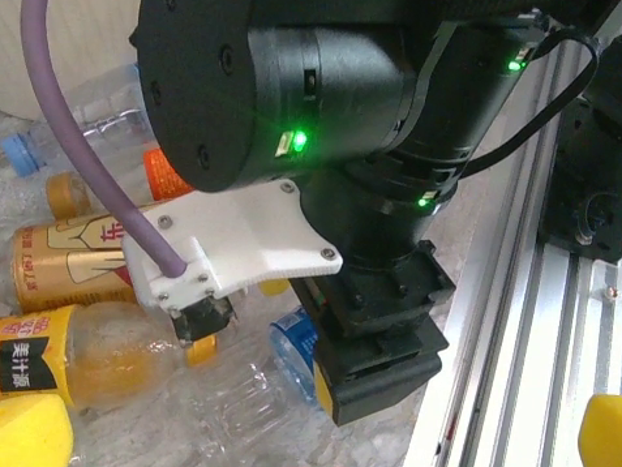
### Guess how far the orange-label bottle seen at (22, 360) is from the lens. Give it in centimetres.
28.0

### Guess how far the spot at pixel (221, 337) is from the lens. Give it in centimetres.
35.9

### Guess how far the spot at pixel (334, 129) is from the lens. Give it in centimetres.
12.6

### Guess how far the spot at pixel (84, 112) is from the lens. Give it in centimetres.
40.1

### Guess how far the spot at pixel (1, 461) is from the lens. Give it in centimetres.
7.7

